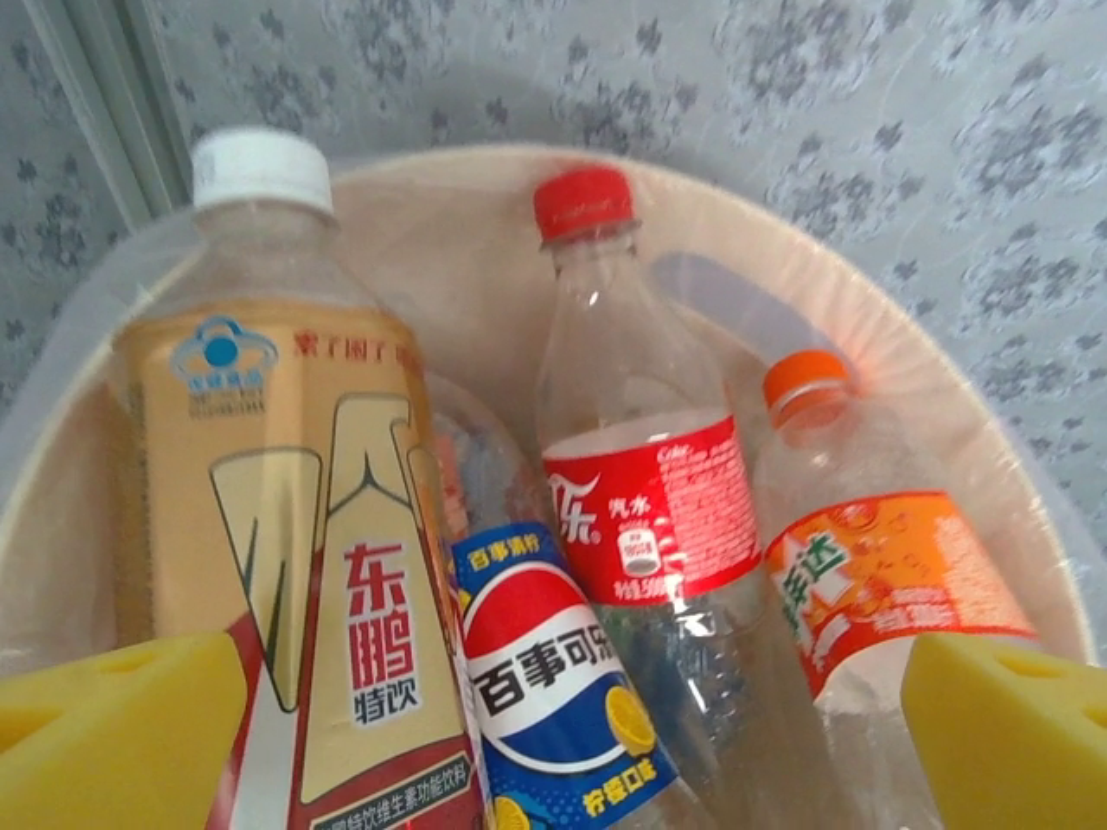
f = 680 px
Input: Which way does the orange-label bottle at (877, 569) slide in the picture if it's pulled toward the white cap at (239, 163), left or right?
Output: Left.
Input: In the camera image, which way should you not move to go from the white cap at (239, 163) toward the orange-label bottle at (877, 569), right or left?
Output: Left.
